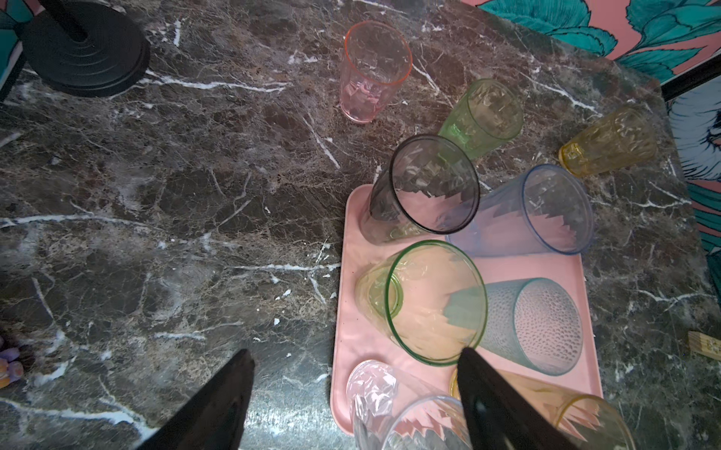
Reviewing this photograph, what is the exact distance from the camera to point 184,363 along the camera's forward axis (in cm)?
25.7

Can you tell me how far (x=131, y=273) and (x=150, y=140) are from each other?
0.474 feet

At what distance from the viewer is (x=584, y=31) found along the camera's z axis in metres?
0.539

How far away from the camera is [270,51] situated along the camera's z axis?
367 mm

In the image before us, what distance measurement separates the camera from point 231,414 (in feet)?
0.264

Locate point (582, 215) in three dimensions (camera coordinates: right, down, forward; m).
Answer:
(0.222, -0.001, 0.245)

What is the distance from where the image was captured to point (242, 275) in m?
0.289

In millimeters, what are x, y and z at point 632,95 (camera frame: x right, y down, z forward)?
(620, -253, 561)

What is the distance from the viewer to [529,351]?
221 millimetres

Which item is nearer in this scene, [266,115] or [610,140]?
[266,115]

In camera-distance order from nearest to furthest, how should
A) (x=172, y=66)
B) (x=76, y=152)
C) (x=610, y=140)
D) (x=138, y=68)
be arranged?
(x=76, y=152) < (x=138, y=68) < (x=172, y=66) < (x=610, y=140)

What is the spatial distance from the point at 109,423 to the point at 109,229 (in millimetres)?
173

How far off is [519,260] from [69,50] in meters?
0.622

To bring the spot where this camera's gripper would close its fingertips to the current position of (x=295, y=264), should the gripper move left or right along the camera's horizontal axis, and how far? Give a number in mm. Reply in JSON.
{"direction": "left", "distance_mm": 68}

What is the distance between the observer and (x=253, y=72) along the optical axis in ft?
1.154

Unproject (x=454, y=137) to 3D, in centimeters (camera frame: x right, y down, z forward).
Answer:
(14.0, -10.3, 34.8)

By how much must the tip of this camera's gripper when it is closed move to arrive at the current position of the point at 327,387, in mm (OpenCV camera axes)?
(-27, 127, 189)

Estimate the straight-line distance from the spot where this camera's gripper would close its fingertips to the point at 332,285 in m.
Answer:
0.219

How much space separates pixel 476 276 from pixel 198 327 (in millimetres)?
276

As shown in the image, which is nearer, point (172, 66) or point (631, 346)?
point (172, 66)

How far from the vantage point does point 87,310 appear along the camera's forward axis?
9.78 inches

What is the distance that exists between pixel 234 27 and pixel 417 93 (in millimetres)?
286

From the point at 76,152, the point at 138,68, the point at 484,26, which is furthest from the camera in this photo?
the point at 484,26

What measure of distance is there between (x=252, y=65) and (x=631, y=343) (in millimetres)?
695

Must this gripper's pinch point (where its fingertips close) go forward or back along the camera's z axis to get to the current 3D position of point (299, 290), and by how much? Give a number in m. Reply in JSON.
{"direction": "forward", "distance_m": 0.206}

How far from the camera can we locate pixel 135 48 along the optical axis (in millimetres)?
305

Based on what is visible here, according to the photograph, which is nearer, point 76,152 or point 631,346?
point 76,152
